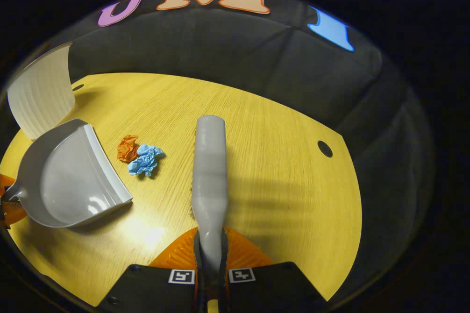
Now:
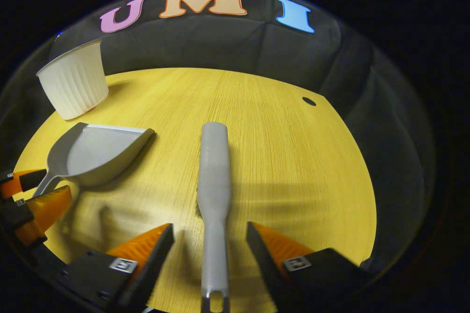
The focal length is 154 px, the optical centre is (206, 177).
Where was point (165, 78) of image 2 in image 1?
[149, 86]
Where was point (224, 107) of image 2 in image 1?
hidden
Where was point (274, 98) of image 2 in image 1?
[279, 126]
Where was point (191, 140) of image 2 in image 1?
[152, 193]
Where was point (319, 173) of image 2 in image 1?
[311, 240]
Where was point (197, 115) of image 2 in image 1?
[168, 151]
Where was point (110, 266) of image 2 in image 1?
on the gripper
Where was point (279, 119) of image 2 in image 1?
[279, 161]
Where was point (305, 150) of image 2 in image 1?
[303, 209]
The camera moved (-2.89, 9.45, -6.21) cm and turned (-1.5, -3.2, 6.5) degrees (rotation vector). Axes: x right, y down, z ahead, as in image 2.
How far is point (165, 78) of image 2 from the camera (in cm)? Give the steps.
Same point in image 1: (149, 86)
Lens distortion: too large to triangulate
Depth ≈ 36.9 cm
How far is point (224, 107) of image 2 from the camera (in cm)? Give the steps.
Same point in image 1: hidden, so can't triangulate
Depth ≈ 29.7 cm
